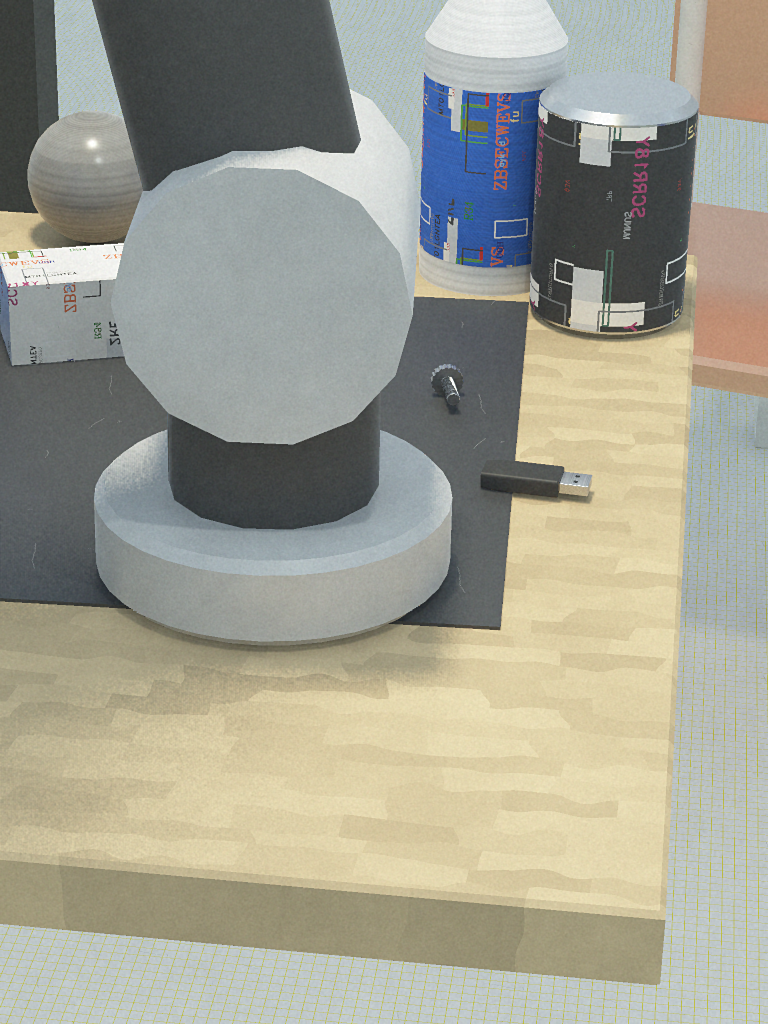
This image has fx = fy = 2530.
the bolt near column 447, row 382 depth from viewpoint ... 44.0 inches
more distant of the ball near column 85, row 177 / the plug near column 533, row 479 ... the ball
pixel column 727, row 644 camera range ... 109.6 inches
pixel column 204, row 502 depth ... 36.8 inches
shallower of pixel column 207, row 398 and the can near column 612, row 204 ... pixel column 207, row 398
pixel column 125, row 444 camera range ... 42.4 inches
